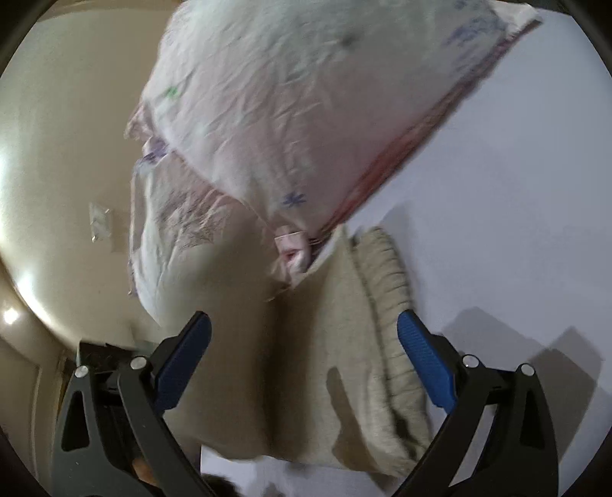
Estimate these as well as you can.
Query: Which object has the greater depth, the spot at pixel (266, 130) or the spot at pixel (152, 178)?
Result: The spot at pixel (152, 178).
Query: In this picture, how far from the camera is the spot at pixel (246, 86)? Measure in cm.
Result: Approx. 17.1cm.
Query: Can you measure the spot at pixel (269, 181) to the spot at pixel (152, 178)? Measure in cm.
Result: Approx. 21.8cm.
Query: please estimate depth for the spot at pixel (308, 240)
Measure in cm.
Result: Approx. 29.4cm.
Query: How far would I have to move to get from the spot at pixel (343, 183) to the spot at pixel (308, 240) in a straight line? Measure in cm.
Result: Approx. 9.1cm.
